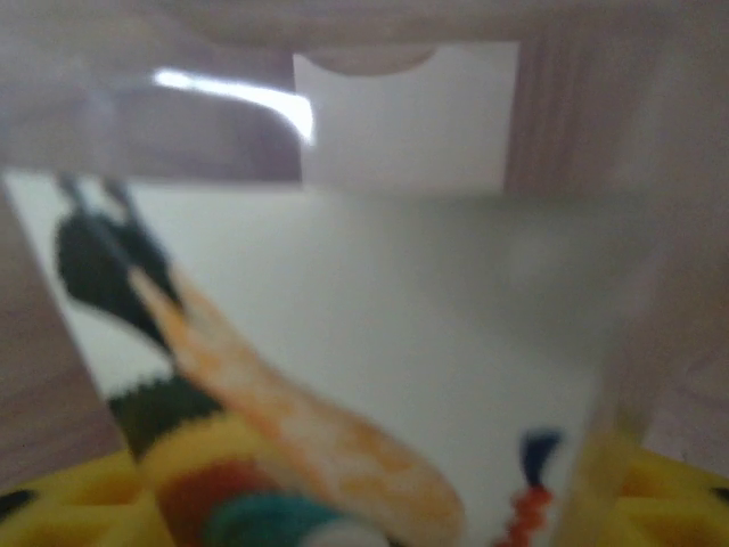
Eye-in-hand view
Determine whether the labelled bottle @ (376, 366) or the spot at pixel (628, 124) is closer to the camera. The labelled bottle @ (376, 366).
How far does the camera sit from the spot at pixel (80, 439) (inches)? Around 10.4 inches.
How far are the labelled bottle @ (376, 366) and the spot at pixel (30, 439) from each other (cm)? Around 27.4 centimetres.
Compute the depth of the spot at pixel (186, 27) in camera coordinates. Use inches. Around 13.6 inches.
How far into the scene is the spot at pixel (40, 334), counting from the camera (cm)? Around 26.0 centimetres.
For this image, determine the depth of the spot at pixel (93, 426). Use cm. Around 26.5 centimetres.
